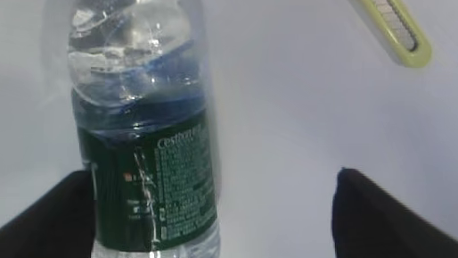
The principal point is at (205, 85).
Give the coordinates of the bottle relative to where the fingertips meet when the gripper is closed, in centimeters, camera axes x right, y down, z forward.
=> (-3.1, -4.0, 6.0)
